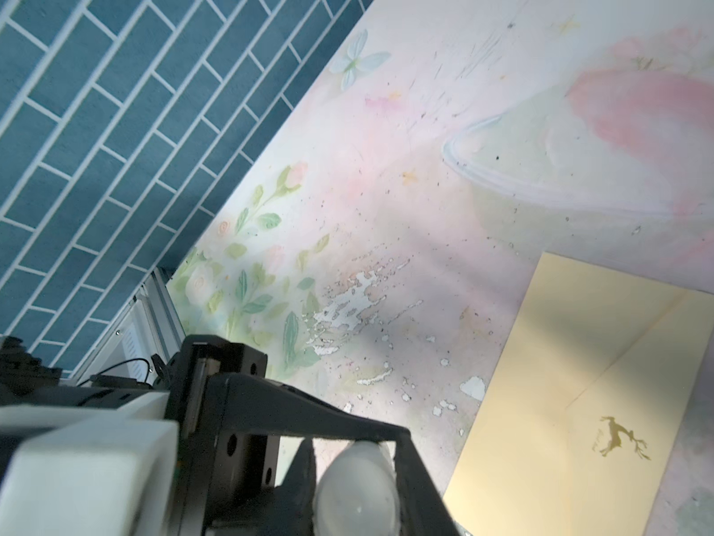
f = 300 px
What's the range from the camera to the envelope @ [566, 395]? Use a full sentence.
The depth of the envelope @ [566, 395] is 23.0 cm.
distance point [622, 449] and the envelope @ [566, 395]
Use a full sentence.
Point [622, 449] and the envelope @ [566, 395] sit about 4.3 cm from each other.
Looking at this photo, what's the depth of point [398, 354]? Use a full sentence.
In this image, the depth of point [398, 354] is roughly 30.2 cm.
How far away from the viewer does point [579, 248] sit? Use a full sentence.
The distance from the camera to point [579, 248] comes out to 26.2 cm.
